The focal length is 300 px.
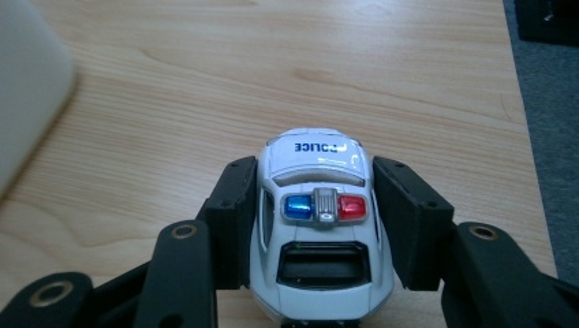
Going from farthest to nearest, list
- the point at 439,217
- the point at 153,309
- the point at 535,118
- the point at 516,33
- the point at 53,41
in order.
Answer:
the point at 516,33, the point at 535,118, the point at 53,41, the point at 439,217, the point at 153,309

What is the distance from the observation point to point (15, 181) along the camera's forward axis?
0.138 m

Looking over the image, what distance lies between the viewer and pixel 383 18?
178mm

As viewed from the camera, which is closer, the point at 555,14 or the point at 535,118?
the point at 535,118

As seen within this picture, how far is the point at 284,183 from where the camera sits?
0.079 m

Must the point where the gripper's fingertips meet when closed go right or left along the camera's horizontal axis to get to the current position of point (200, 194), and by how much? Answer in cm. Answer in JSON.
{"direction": "left", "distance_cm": 4.8}

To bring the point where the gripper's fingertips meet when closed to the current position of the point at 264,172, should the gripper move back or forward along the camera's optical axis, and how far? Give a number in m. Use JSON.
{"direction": "back", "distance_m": 0.030}

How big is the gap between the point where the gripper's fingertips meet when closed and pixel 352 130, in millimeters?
45

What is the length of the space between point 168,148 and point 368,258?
111 millimetres

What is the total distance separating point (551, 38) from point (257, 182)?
53.19 inches

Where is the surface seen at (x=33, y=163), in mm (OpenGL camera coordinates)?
(-123, 0, -142)

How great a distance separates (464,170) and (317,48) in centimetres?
10.0

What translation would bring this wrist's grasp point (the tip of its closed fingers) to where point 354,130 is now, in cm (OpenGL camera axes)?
(2.3, 2.3, -3.2)

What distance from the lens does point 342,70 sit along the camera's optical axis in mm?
161

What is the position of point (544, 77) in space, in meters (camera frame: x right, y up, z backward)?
(0.824, 0.279, -0.952)

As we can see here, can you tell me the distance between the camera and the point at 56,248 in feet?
0.405

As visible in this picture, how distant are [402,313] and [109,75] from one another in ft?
0.607

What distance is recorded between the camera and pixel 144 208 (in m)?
0.130

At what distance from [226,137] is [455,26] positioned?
0.485 ft

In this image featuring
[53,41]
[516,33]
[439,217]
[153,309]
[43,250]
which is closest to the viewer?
[153,309]

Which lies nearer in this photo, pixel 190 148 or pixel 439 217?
pixel 439 217

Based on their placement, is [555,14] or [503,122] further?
[555,14]

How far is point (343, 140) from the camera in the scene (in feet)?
0.291

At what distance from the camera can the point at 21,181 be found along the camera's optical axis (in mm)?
138

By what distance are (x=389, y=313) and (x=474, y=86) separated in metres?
0.121

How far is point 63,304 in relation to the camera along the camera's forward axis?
49mm

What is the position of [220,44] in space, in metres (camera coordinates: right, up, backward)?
(-0.040, 0.070, -0.173)
